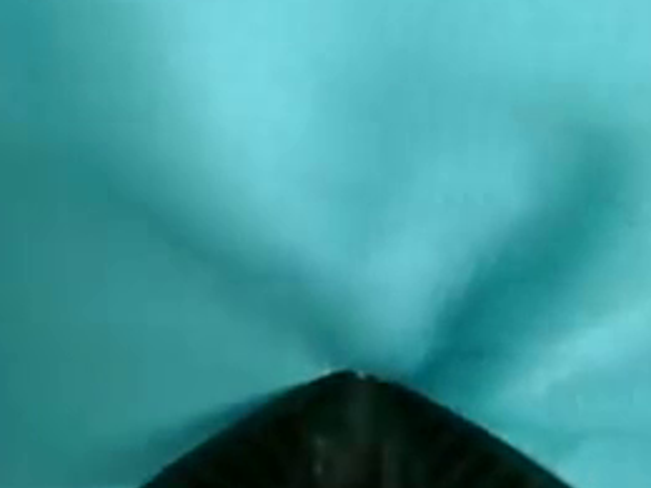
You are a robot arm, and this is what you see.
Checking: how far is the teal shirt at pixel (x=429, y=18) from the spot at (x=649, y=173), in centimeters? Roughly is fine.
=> Around 3 cm, point to point.
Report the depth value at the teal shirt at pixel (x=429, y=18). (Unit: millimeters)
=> Somewhere near 115 mm.
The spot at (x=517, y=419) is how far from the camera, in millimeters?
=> Somewhere near 145 mm.
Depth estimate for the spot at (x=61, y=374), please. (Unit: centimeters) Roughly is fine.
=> Estimated at 13 cm.
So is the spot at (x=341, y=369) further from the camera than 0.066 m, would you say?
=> Yep.
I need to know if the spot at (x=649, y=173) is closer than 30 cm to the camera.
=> Yep.
